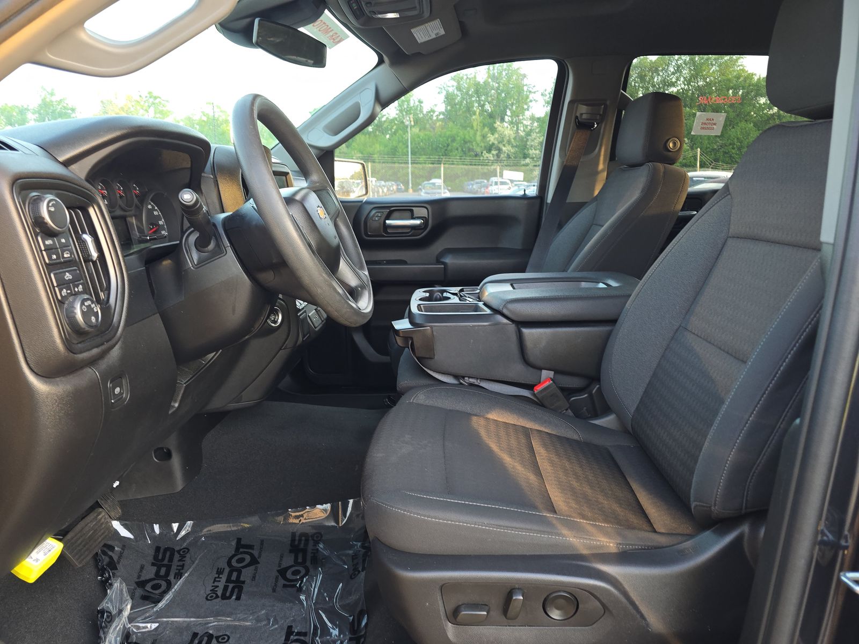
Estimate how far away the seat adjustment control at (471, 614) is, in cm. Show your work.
Edges: (452, 614), (488, 614)
Real size ≈ 4.5 cm
Apparent size = 488 - 452 = 36 px
Focal length ≈ 570 px
Distance from the camera = focal length · real size / apparent size = 570 · 4.5 / 36 = 71.2 cm
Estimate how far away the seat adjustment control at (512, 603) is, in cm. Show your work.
Edges: (517, 587), (510, 620)
Real size ≈ 4.1 cm
Apparent size = √((517 - 510)² + (620 - 587)²) = 34 px
Distance from the camera = focal length · real size / apparent size = 570 · 4.1 / 34 = 68.7 cm
